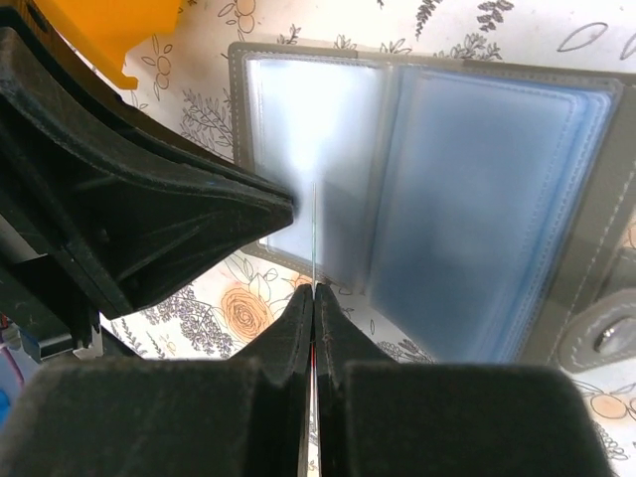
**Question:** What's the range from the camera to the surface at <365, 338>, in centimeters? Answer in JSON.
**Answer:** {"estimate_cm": 9.3}

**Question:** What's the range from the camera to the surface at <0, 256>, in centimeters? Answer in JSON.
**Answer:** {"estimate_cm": 10.1}

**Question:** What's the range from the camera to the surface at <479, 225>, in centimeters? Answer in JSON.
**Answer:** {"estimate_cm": 12.3}

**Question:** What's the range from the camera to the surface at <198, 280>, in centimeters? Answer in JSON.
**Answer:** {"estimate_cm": 24.9}

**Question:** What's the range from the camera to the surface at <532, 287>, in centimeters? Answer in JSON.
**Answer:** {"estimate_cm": 11.6}

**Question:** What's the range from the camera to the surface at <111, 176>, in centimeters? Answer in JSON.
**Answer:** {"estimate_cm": 11.6}

